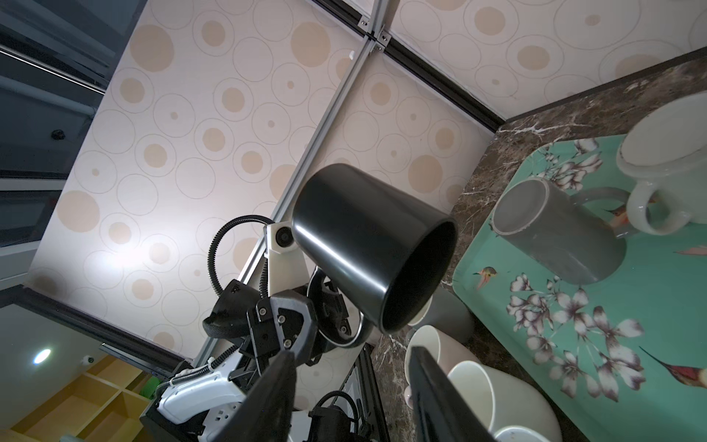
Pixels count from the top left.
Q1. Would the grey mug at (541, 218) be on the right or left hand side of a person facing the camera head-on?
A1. left

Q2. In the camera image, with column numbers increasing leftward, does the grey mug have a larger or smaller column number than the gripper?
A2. smaller

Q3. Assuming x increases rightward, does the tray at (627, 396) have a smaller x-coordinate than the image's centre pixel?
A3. no

